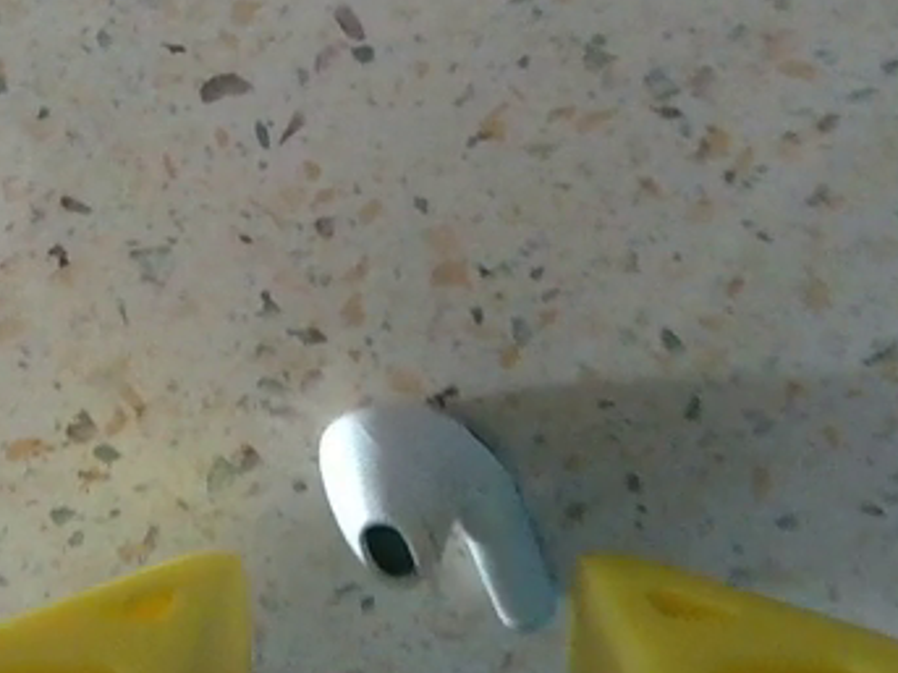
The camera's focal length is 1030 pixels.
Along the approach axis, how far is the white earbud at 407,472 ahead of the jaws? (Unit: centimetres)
0.6
